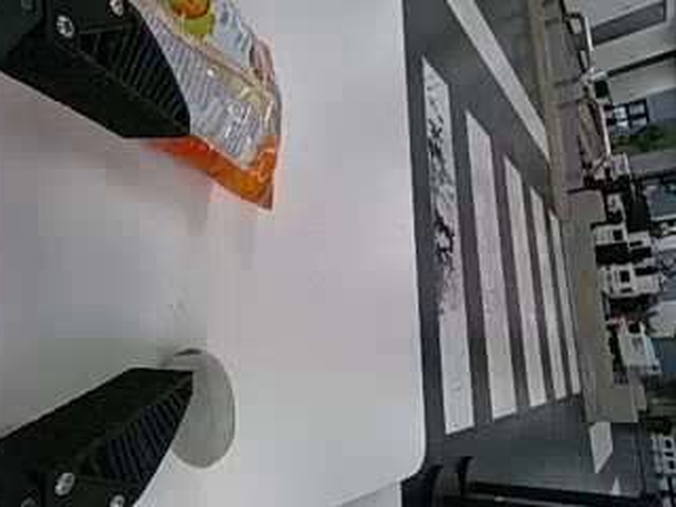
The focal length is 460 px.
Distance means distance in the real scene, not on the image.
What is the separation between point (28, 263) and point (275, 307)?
0.197 meters

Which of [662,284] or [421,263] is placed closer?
[421,263]

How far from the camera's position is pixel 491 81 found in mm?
4230

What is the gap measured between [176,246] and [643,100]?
15698 mm

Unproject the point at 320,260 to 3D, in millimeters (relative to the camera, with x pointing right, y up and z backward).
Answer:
(-18, -8, -475)

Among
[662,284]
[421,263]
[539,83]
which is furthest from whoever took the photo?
[662,284]

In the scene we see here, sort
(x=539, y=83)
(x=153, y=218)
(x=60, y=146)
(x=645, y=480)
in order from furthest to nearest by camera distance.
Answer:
(x=645, y=480), (x=539, y=83), (x=153, y=218), (x=60, y=146)

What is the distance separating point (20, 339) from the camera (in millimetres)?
253

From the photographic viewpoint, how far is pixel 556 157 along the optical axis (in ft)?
20.747

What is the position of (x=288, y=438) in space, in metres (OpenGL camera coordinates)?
(-0.043, -0.162, -0.404)

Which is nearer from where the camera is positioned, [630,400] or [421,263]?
[421,263]

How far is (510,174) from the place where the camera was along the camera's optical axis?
4285 millimetres

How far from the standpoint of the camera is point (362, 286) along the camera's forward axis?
0.531m

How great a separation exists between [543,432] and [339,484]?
406.9 cm

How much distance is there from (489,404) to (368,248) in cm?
270.7

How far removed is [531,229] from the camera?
15.260ft

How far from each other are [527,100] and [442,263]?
13.065ft

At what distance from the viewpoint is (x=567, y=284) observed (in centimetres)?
584.1

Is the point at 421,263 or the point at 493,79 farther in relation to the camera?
the point at 493,79

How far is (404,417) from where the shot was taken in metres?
0.563

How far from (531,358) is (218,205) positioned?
4.046 metres

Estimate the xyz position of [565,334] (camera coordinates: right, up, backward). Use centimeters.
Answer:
(266.4, -95.4, -524.8)

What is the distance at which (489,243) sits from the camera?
3.418 metres
